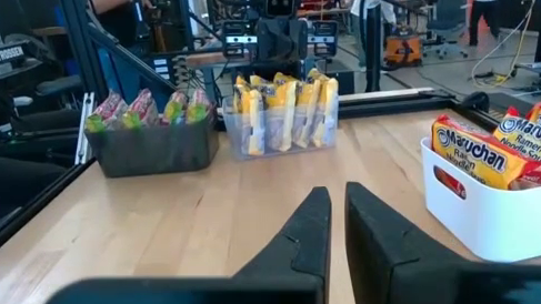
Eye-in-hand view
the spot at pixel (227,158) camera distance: 24 inches
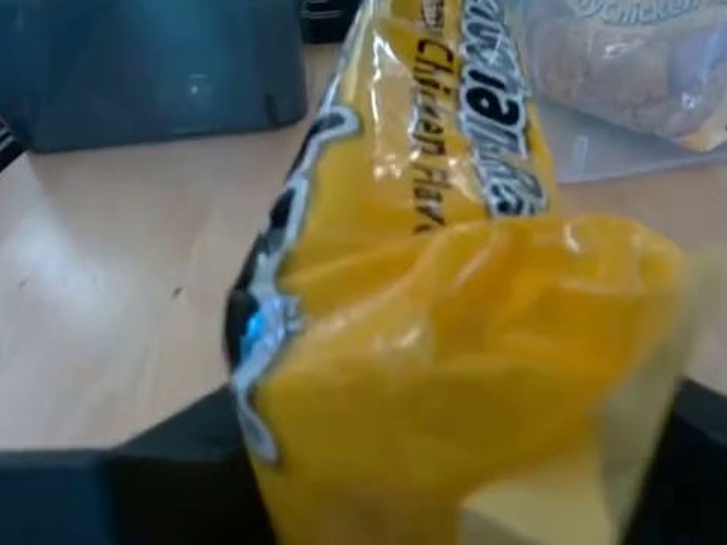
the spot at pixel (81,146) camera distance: 11 inches
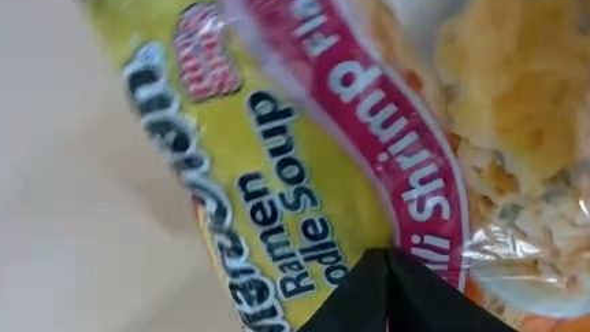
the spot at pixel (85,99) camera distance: 5 inches
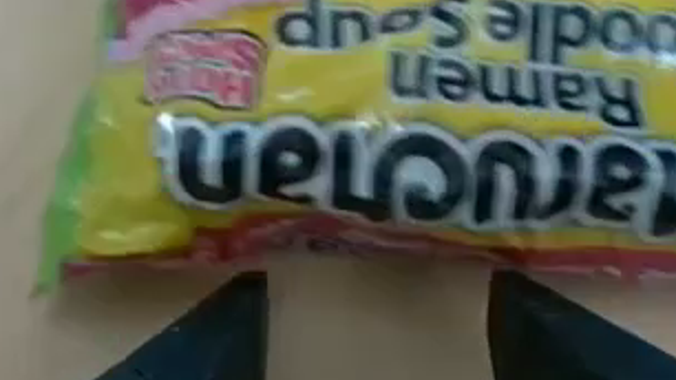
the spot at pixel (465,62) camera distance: 4 inches
